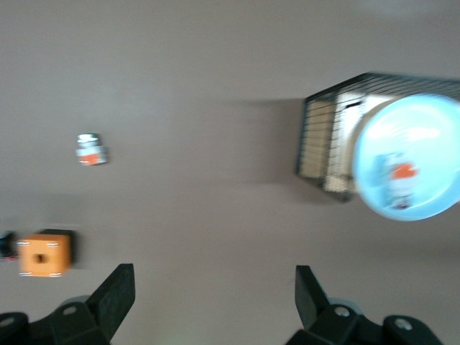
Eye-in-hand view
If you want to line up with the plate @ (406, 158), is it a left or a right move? right
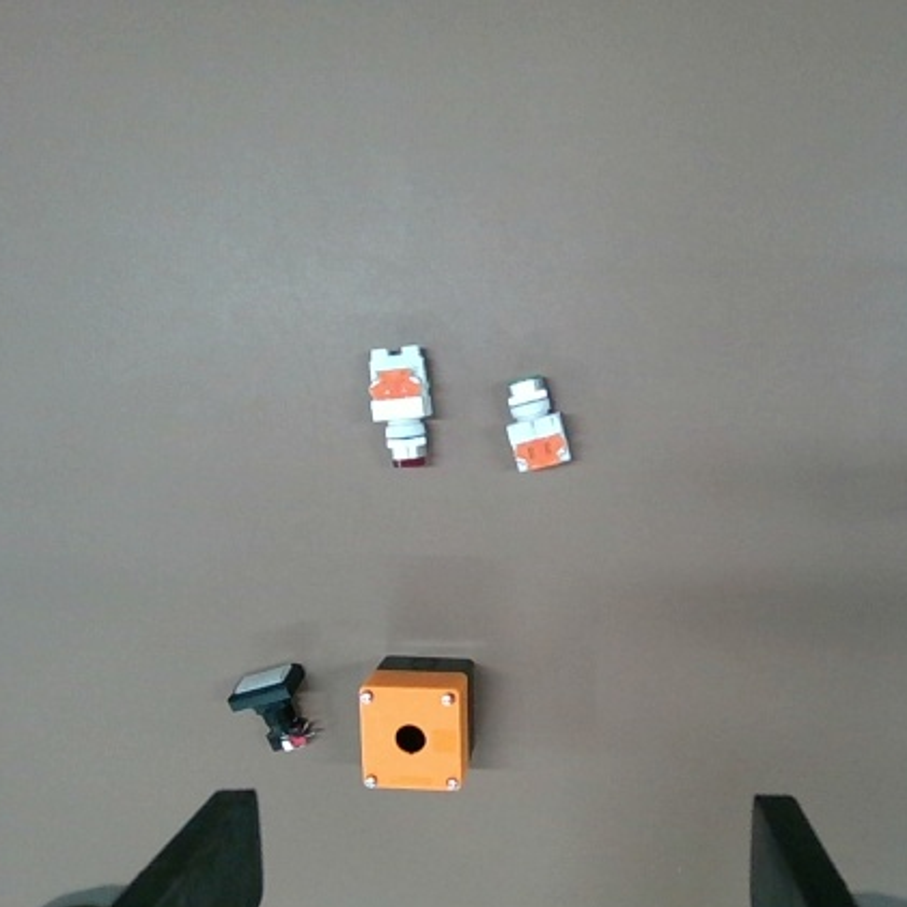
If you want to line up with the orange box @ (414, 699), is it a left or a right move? left
